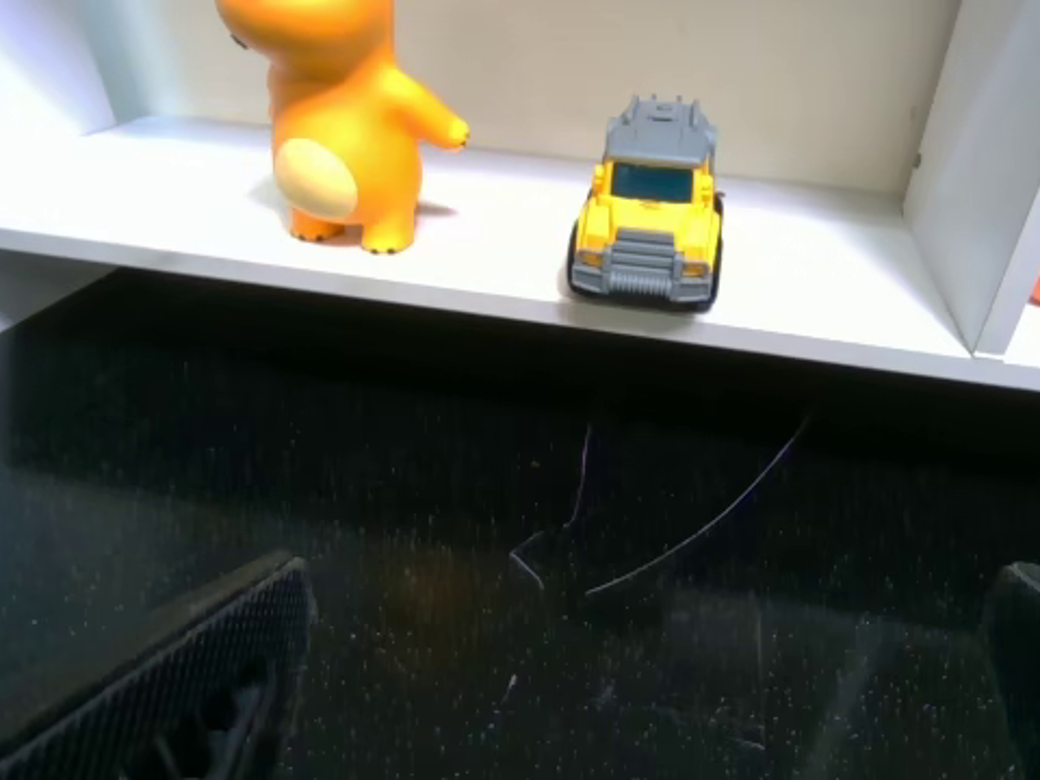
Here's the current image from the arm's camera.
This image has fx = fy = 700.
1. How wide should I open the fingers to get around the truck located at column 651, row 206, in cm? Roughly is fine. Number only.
5
